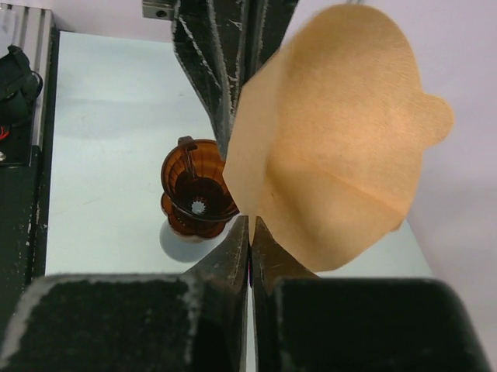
forward gap from the gripper tips along the gripper's axis to the paper at (x=349, y=190) = 0.017 m
side offset from the fingertips to the paper at (x=349, y=190) = right by 0.052 m
